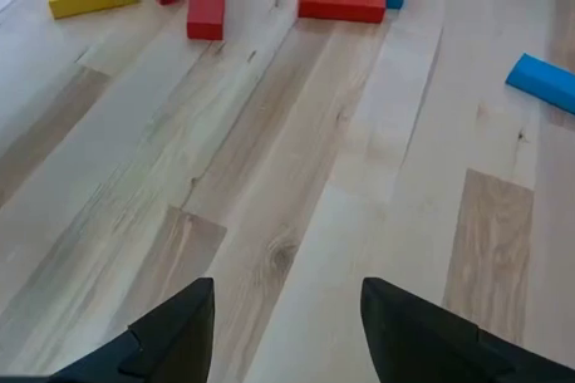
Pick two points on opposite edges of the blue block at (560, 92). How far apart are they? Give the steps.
Actual size: about 2.7 cm
Edge pixels: (555, 105), (569, 73)
Apparent size = sqrt((569 - 555)^2 + (105 - 73)^2) = 35 px
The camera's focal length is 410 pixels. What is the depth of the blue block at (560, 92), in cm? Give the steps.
Distance = focal length * actual size / apparent size = 410 * 2.7 / 35 = 31.6 cm
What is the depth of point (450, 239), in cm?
25.3
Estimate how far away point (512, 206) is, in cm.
26.9
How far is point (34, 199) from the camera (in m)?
0.250
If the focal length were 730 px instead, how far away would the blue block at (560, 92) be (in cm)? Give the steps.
Distance = focal length * actual size / apparent size = 730 * 2.7 / 35 = 56.3 cm
